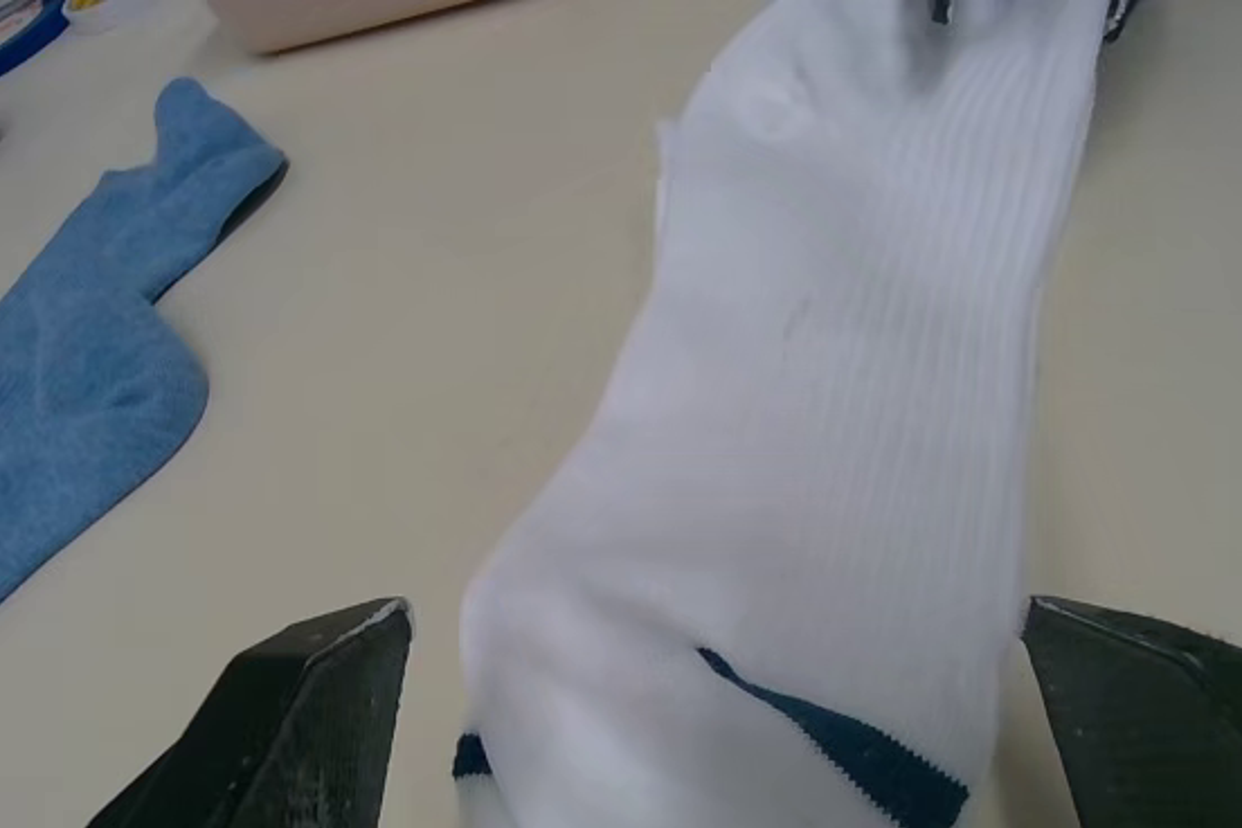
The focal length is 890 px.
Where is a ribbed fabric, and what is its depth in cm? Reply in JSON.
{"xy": [786, 505], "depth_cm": 14.4}
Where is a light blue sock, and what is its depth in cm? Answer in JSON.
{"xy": [70, 392], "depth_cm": 23.6}
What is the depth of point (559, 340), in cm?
20.0
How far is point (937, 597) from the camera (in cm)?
12.5
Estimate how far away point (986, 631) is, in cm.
12.0
